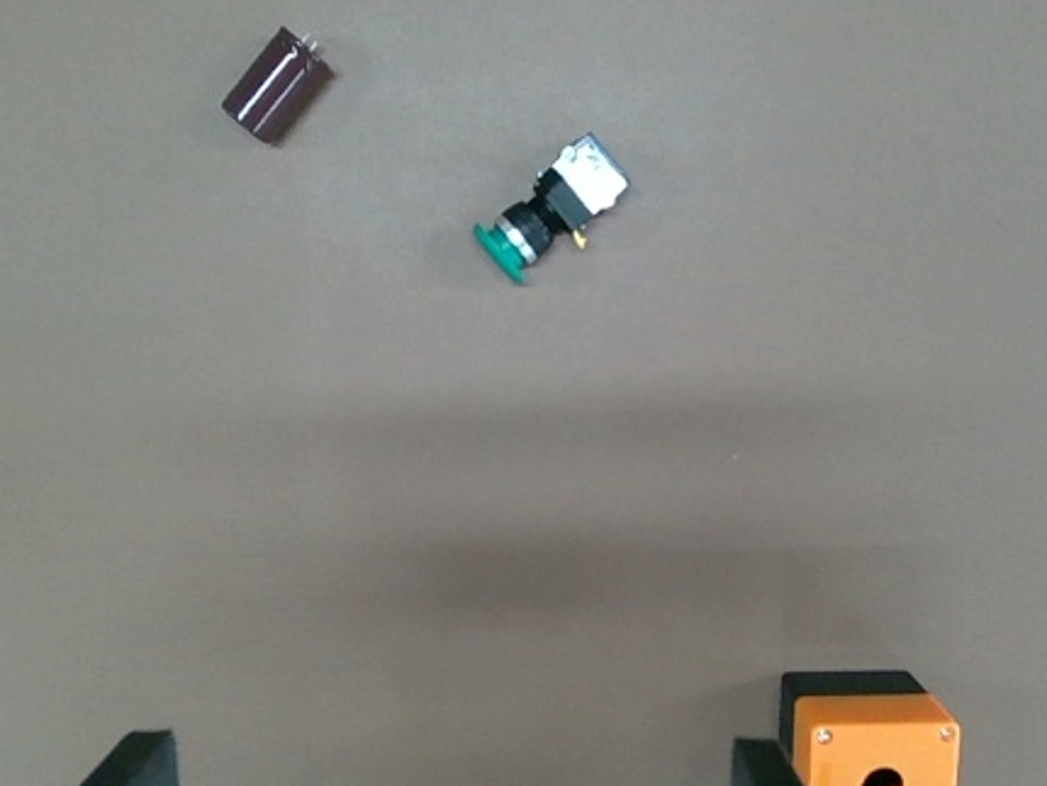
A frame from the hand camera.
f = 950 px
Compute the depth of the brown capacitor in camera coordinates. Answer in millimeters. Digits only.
466
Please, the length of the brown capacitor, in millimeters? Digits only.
53
